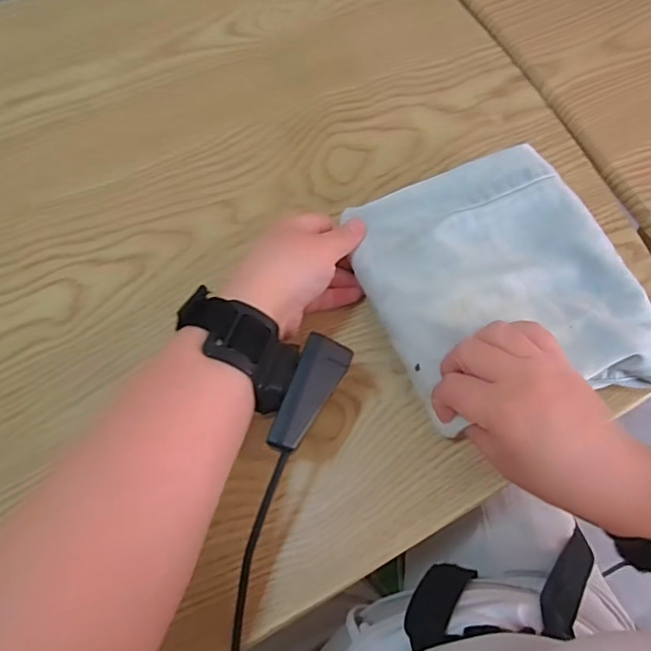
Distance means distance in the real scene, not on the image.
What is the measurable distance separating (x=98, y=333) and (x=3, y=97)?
0.828 feet

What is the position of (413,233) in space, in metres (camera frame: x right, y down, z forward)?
(0.063, -0.065, 0.364)

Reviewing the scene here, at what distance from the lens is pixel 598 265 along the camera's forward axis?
345 mm

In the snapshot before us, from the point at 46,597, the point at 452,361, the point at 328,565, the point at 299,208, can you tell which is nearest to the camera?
the point at 46,597

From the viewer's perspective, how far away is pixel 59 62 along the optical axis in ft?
1.70

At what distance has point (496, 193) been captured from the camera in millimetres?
362

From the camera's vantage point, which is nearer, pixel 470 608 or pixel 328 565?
pixel 328 565

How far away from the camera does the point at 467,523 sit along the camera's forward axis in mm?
522

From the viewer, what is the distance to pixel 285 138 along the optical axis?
0.46 m

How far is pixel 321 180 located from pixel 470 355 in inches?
8.42

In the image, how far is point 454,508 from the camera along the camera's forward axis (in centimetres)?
34.9

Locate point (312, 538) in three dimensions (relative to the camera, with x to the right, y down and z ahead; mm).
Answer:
(-5, 134, 348)

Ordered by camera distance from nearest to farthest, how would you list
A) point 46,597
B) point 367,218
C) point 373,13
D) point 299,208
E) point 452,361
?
point 46,597, point 452,361, point 367,218, point 299,208, point 373,13

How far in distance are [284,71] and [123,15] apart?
17.1 centimetres

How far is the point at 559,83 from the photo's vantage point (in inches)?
17.81

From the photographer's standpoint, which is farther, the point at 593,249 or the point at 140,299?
the point at 140,299

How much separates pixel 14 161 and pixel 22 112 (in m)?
0.06

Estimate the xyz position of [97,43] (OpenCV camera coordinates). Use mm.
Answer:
(-206, -261, 520)

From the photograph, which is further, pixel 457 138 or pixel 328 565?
pixel 457 138

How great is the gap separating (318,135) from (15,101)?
0.27m

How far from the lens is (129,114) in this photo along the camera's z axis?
482 millimetres

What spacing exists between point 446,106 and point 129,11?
31.8cm

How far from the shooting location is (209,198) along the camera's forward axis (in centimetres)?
44.2
